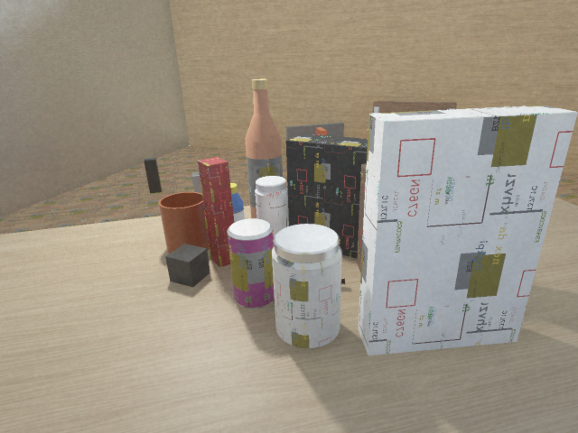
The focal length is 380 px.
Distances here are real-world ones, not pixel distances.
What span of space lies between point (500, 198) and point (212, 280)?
446mm

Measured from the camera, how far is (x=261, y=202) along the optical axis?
71.2cm

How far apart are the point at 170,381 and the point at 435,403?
301mm

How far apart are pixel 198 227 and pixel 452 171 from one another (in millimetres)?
472

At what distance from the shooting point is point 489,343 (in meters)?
0.49

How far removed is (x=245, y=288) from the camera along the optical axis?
1.824ft

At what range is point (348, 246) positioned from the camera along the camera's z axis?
0.70m

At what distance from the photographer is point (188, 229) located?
70.3 centimetres

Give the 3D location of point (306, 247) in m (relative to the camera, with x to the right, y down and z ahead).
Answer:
(0.021, 0.036, 0.446)

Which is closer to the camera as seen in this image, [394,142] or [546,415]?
[394,142]

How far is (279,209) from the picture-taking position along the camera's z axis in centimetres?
71.6

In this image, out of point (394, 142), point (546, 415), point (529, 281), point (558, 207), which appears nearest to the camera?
point (394, 142)

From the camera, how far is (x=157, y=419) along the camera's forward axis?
0.41m

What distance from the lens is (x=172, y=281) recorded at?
25.45 inches

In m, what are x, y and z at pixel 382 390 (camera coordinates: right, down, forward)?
(0.105, 0.196, 0.431)

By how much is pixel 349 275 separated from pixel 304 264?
228 mm

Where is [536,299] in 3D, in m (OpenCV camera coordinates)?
(0.370, 0.124, 0.573)

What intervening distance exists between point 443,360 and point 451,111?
0.29 m

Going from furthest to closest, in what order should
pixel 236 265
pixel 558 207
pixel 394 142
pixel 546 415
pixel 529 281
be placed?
pixel 558 207 → pixel 236 265 → pixel 529 281 → pixel 546 415 → pixel 394 142

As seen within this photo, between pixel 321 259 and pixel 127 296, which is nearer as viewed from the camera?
pixel 321 259

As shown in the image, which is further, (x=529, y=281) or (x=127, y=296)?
(x=127, y=296)

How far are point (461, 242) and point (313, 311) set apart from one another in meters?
0.19

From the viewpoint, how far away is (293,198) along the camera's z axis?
0.72 metres
